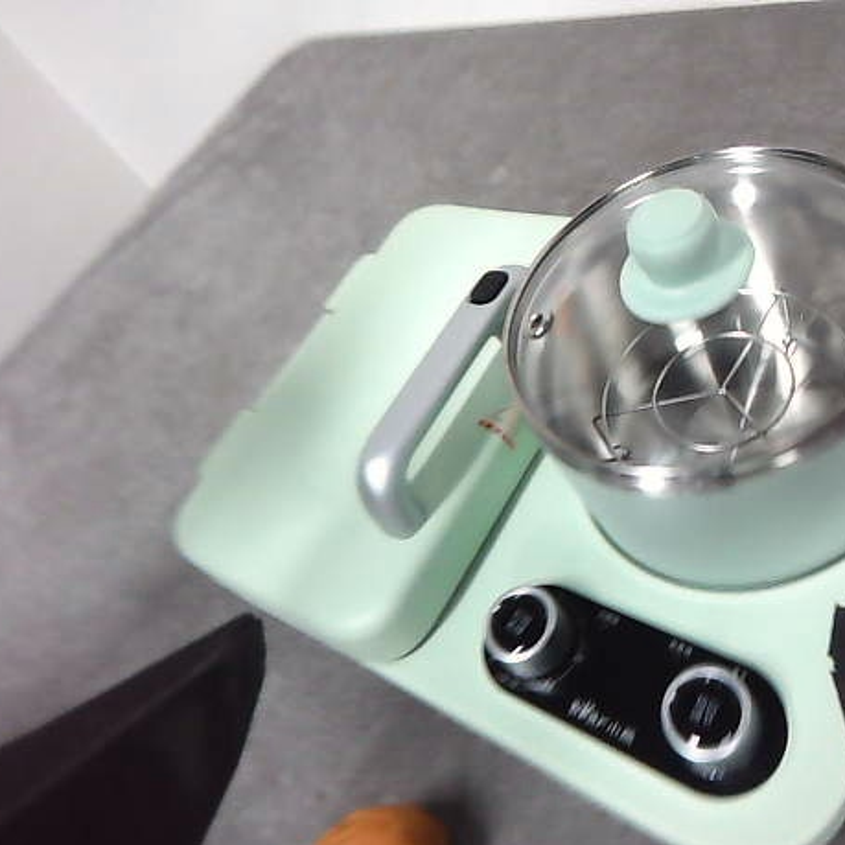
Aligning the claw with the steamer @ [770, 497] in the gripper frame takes 7.5 cm to the right and 4.8 cm down.
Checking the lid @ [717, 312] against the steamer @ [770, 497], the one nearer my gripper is the steamer.
